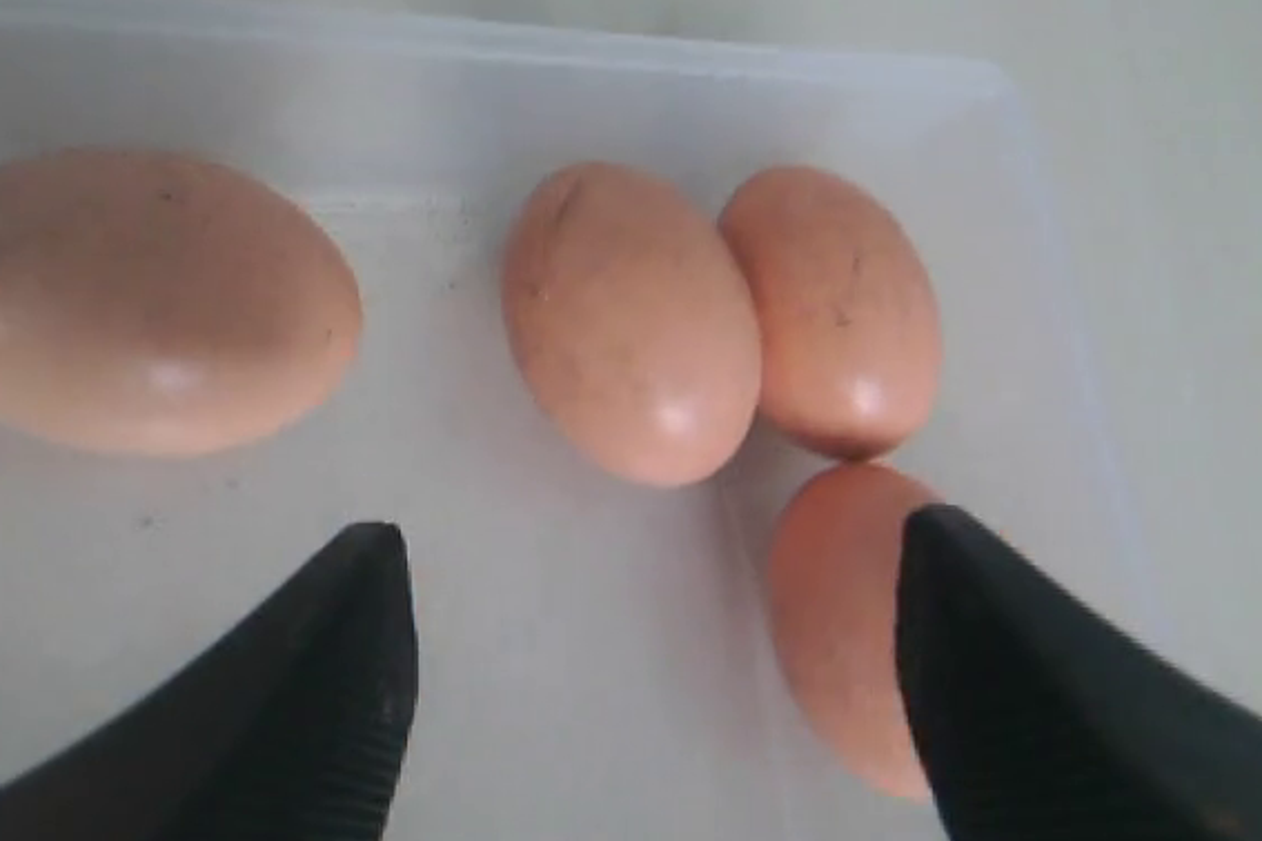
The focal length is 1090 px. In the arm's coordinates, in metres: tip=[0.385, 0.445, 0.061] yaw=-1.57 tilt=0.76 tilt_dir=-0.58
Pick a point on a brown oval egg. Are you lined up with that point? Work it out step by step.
Brown oval egg: pixel (136, 301)
Going straight down, the gripper lands at: (418, 589)
Error right in the picture ≈ -0.052 m
Error up in the picture ≈ 0.035 m
Picture right, in the arm's axes = (cos(yaw), sin(yaw)) = (cos(-1.57), sin(-1.57)) = (0.001, -1.000)
Picture up, in the arm's axes = (-sin(yaw), cos(yaw)) = (1.000, 0.001)
Move = error right × picture right + error up × picture up = -0.052 × (0.001, -1.000) + 0.035 × (1.000, 0.001) = (0.035, 0.052) m
Target = tip + move = (0.385, 0.445) + (0.035, 0.052) = (0.420, 0.497) m
Distance to move = √(0.035² + 0.052²) = 0.063 m
Lined up (within 0.02 m)? 0.063 ≥ 0.02, so no
